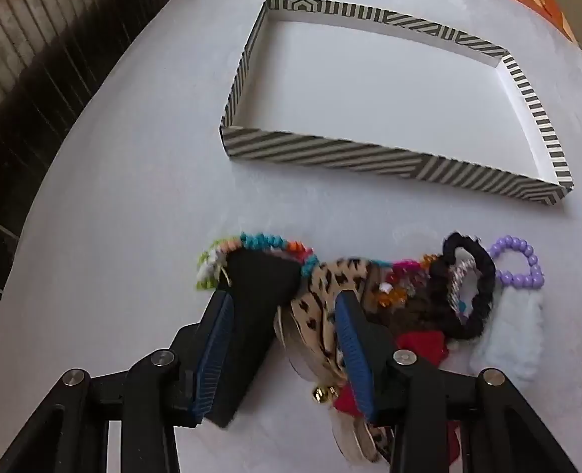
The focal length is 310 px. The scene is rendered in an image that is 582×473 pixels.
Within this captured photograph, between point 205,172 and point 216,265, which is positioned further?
point 205,172

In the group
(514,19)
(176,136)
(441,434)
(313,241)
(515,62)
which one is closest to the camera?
(441,434)

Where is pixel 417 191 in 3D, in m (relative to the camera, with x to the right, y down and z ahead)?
(0.101, -0.035, 0.229)

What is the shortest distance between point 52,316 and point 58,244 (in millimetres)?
59

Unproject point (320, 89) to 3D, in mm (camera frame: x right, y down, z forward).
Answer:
(28, -137, 265)

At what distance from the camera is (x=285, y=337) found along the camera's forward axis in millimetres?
157

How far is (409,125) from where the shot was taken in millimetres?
255

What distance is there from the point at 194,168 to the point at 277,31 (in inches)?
8.17

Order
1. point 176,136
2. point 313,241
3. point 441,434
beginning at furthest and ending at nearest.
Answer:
point 176,136, point 313,241, point 441,434

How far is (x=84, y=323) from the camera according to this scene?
180 mm

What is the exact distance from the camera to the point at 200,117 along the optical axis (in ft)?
0.81

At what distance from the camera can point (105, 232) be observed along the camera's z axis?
20.6 centimetres

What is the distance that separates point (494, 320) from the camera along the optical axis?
16.9cm

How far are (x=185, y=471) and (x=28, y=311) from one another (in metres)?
0.17

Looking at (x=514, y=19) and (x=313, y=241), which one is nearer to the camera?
(x=313, y=241)

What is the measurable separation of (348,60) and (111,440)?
0.40 m

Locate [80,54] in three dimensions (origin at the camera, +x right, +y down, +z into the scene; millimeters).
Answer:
(-303, -256, 309)

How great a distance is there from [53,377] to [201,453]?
0.408 ft

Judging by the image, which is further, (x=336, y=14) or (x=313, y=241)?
(x=336, y=14)

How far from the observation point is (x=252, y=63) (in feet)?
0.86

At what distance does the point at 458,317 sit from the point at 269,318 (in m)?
0.12

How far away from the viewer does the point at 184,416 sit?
6.5 centimetres

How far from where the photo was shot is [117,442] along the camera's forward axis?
15.1 centimetres
